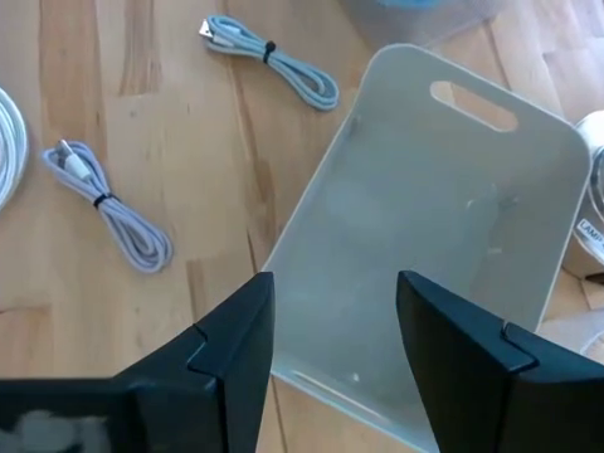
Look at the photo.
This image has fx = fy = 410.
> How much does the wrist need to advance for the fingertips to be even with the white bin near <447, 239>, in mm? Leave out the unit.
174
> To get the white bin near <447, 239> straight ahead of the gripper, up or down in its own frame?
down
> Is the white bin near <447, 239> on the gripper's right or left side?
right
